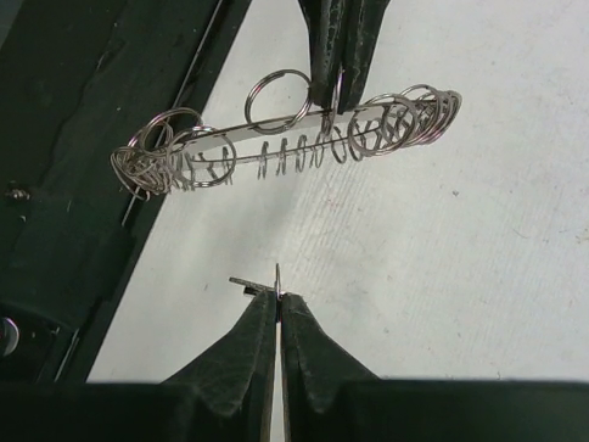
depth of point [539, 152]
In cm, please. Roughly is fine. approx. 43 cm
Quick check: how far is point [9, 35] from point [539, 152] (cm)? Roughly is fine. approx. 45 cm
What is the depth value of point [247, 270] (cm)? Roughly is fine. approx. 38 cm
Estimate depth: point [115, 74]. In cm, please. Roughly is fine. approx. 38 cm
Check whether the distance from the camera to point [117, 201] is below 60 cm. yep
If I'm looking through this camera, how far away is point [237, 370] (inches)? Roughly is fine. approx. 3 in
